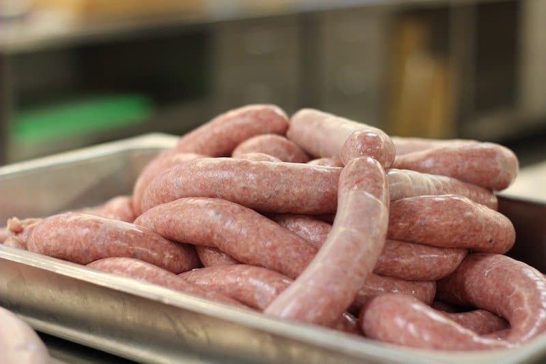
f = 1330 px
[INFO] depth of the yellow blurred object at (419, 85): 3.9 metres
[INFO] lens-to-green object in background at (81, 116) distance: 3.2 metres
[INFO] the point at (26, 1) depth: 3.4 metres
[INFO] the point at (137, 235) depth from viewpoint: 1.8 metres
